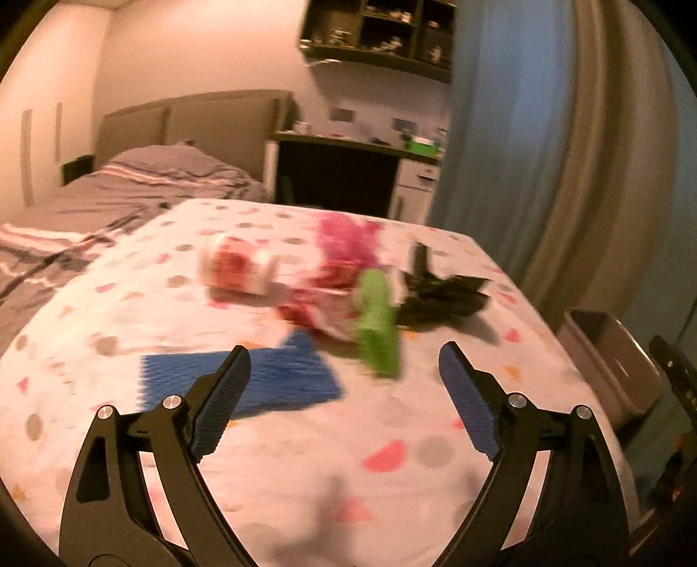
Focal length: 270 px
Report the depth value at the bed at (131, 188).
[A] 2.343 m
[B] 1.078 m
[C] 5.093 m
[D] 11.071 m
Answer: [B] 1.078 m
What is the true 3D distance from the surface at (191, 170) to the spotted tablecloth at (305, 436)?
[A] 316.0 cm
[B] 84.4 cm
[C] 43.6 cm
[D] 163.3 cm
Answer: [D] 163.3 cm
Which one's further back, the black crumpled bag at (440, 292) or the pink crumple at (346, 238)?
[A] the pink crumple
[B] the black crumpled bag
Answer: [A] the pink crumple
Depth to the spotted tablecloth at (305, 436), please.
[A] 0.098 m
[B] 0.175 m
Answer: [B] 0.175 m
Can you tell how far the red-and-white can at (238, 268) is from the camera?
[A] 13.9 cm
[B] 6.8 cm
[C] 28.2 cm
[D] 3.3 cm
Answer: [C] 28.2 cm
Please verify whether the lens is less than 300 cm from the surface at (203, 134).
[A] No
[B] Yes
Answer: [B] Yes
